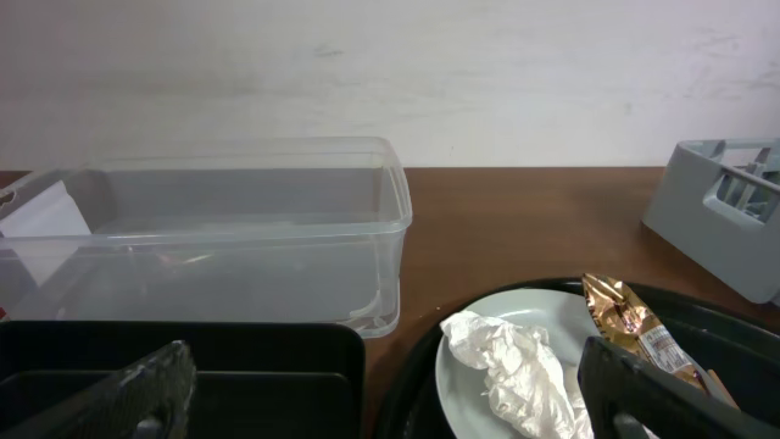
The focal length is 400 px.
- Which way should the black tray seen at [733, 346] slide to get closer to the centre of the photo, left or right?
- left
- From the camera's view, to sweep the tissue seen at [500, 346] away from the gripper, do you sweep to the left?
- no
